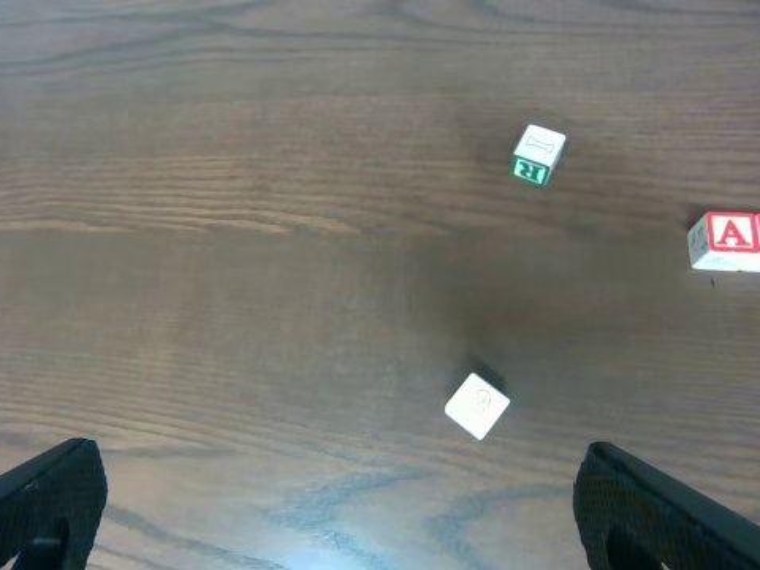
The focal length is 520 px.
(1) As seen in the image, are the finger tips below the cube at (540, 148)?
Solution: Yes
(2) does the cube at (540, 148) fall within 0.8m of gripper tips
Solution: Yes
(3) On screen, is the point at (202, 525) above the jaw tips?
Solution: No
